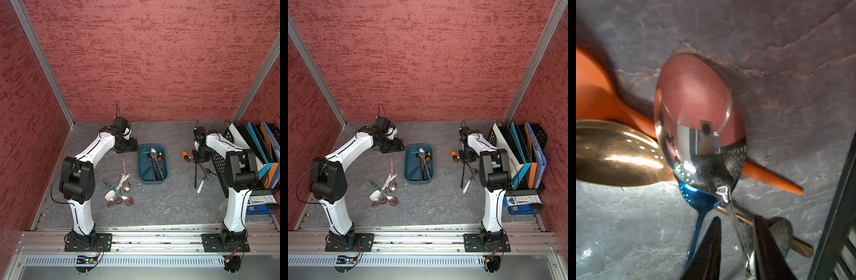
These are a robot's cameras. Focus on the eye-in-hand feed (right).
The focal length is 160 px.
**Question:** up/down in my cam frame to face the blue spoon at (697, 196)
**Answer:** up

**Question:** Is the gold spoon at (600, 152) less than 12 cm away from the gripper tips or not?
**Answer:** yes

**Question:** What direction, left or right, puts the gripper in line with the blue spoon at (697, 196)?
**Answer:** left

